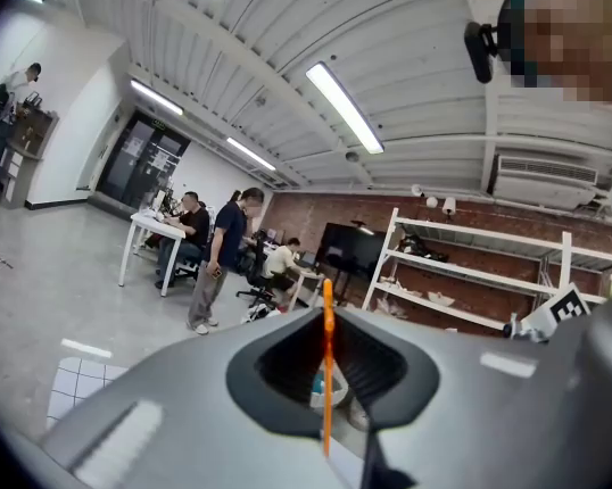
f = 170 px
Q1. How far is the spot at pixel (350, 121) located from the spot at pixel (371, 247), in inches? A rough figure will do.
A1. My estimate is 65 in.

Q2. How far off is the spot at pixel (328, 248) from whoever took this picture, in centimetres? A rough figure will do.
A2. I'd estimate 288 cm.

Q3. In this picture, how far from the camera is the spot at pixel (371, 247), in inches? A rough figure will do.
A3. 93 in from the camera.

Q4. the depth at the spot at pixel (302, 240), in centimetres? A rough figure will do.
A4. Estimated at 406 cm.

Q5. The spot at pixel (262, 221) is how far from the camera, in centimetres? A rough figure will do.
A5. It's roughly 554 cm from the lens.

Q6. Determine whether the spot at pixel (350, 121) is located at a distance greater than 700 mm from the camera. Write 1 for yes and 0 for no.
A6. 1

